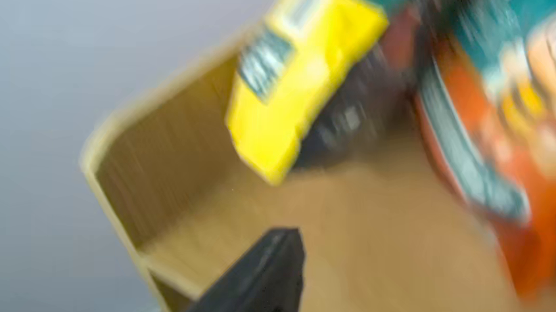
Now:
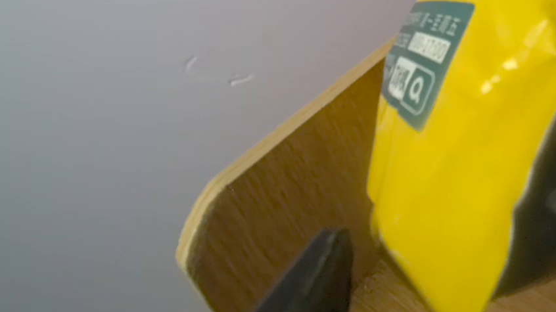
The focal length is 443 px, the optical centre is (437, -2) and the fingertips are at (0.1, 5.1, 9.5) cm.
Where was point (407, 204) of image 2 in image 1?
[256, 139]
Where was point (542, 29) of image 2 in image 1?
[323, 66]
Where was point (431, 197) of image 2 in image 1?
[269, 135]
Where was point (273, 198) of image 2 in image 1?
[154, 135]
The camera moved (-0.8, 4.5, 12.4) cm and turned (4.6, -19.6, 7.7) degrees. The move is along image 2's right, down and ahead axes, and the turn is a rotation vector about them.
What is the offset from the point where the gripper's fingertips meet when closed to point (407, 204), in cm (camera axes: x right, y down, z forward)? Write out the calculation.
Match in image 1: (256, 139)
Lens distortion: small, but non-square pixels can throw off triangulation
Estimated depth ≈ 9.6 cm
Right of the camera ≈ -0.7 cm
Down from the camera ≈ 4.2 cm
Offset = (right, down, depth) - fingertips = (-0.7, 4.2, 9.6) - (0.1, 5.1, 9.5) = (-0.8, -0.9, 0.1) cm
Between the fingers? yes
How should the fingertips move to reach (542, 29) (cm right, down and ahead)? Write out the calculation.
Match in image 1: (323, 66)
Lens distortion: small, but non-square pixels can throw off triangulation
Estimated depth ≈ 8.5 cm
Right of the camera = (x - centre x) · depth / focal length = (542 - 437) · 8.5 / 443 = 2.0 cm
Down from the camera = (y - centre y) · depth / focal length = (29 - (-2)) · 8.5 / 443 = 0.6 cm
Offset = (right, down, depth) - fingertips = (2.0, 0.6, 8.5) - (0.1, 5.1, 9.5) = (1.9, -4.5, -1.0) cm
Between the fingers? no
